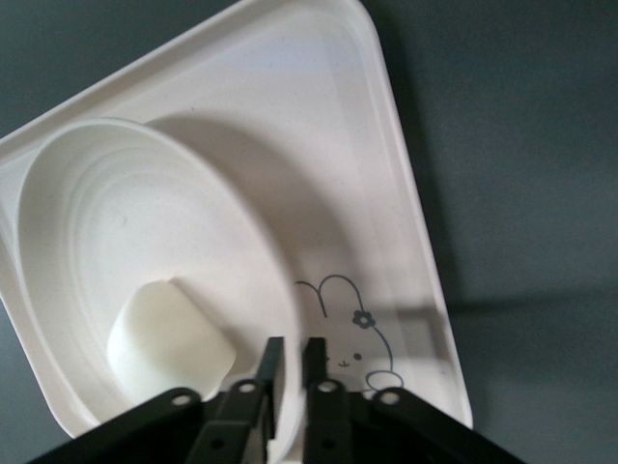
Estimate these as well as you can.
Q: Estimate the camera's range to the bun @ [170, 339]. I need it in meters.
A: 0.175
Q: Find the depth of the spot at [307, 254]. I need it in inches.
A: 7.0
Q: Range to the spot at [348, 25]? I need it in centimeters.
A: 14.6
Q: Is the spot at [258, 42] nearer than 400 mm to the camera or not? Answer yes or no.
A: yes
